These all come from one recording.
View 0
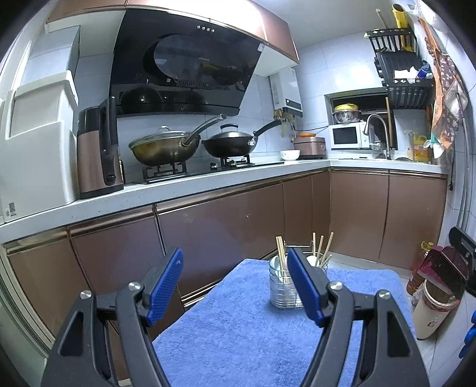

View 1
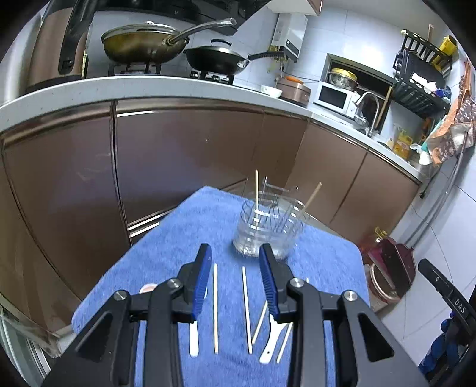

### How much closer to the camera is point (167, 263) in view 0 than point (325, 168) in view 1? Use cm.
104.8

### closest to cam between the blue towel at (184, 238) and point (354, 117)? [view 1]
blue towel at (184, 238)

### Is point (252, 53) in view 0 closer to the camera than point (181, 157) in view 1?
no

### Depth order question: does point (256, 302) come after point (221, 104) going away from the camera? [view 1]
no

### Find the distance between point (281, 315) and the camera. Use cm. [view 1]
6.6

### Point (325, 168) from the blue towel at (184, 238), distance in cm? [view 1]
108.3

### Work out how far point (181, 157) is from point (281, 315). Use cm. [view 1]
48.3

